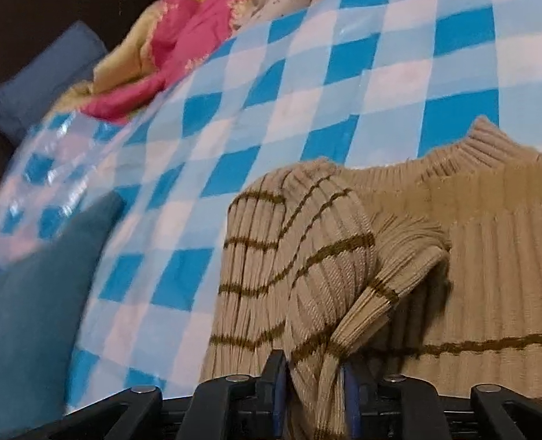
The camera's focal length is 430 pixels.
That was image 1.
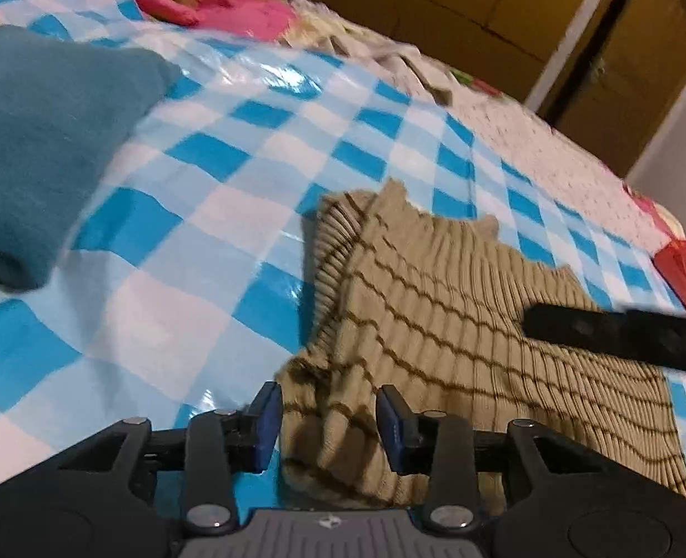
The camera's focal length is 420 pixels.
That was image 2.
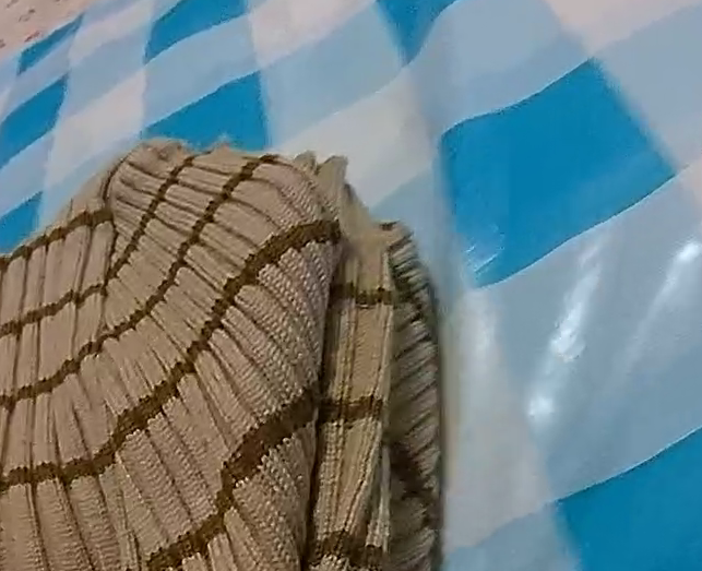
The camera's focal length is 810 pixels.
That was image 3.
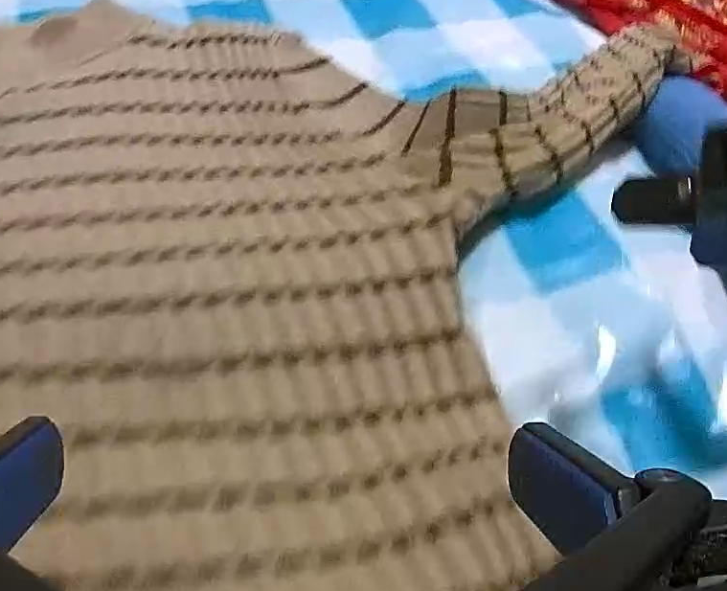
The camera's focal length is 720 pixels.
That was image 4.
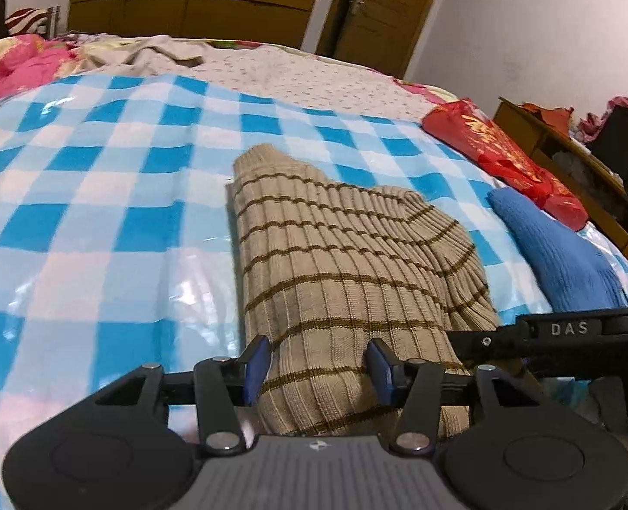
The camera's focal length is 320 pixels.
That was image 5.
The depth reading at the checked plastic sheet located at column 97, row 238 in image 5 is 0.196 m.
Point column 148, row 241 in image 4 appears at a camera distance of 0.255 m.
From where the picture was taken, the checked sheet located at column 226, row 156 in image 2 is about 0.305 m away.
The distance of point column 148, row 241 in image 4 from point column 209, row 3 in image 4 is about 0.226 m.
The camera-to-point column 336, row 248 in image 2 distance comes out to 0.248 m.
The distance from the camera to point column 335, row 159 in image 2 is 0.371 m.
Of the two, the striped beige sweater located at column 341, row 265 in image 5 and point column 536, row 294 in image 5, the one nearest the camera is the striped beige sweater located at column 341, row 265 in image 5.
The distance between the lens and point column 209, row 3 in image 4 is 0.411 m.
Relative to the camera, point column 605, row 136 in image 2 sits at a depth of 2.380 m.
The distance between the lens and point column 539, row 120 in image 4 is 0.329 m.
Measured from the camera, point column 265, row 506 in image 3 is 0.116 m away.
